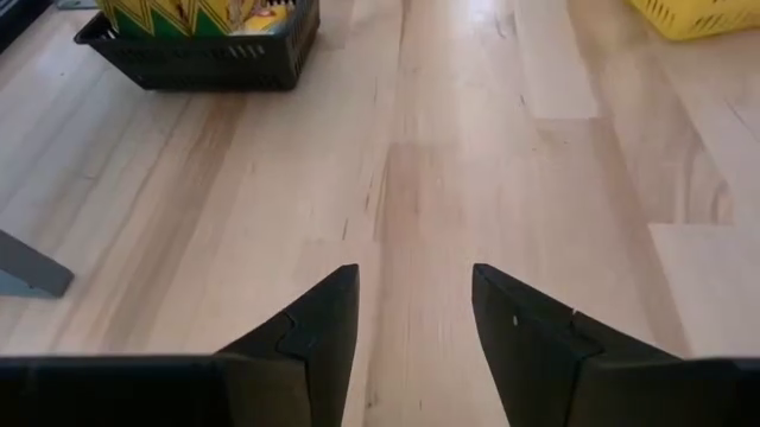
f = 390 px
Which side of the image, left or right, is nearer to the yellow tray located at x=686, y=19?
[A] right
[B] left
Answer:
[A] right
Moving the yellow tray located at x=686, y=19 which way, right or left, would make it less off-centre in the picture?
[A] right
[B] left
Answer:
[B] left
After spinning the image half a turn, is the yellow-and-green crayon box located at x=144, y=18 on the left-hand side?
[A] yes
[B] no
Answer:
[B] no
